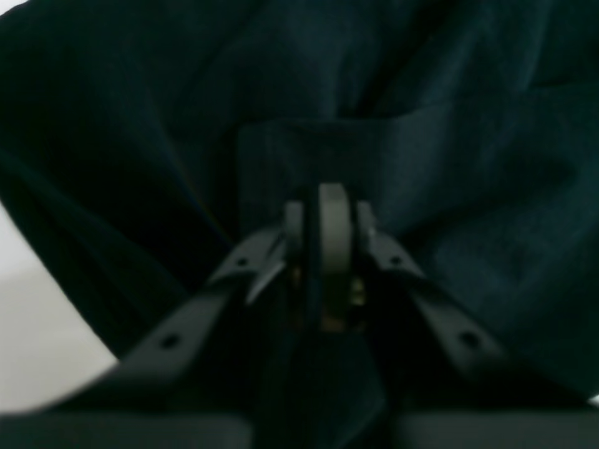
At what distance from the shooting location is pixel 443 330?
0.06 meters

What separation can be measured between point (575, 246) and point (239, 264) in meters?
0.15

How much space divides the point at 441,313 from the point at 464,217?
8.6cm

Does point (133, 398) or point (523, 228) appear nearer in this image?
point (133, 398)

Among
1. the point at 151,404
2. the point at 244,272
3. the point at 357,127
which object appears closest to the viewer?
the point at 151,404

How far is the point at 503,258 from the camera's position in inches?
5.43

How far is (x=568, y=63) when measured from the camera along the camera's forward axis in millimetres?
139

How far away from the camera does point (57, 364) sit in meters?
0.20

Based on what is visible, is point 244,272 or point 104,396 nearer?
point 104,396

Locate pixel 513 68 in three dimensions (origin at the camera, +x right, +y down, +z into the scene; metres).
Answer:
(0.088, -0.064, 0.133)

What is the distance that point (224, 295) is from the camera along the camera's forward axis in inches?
2.98

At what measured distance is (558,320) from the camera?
0.485 feet

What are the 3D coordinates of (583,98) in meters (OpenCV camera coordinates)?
(0.121, -0.054, 0.134)

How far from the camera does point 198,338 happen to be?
0.208 ft

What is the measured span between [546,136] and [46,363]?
0.904 ft

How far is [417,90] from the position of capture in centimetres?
13.0

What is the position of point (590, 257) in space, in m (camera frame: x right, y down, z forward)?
(0.134, 0.015, 0.145)

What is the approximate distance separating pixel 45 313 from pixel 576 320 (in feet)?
0.88

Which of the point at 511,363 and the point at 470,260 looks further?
the point at 470,260

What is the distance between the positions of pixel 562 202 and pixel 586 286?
0.04 meters

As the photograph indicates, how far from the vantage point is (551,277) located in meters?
0.14

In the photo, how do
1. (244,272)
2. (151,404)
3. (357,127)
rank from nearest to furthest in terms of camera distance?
1. (151,404)
2. (244,272)
3. (357,127)

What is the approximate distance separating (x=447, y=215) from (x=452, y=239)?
10 millimetres
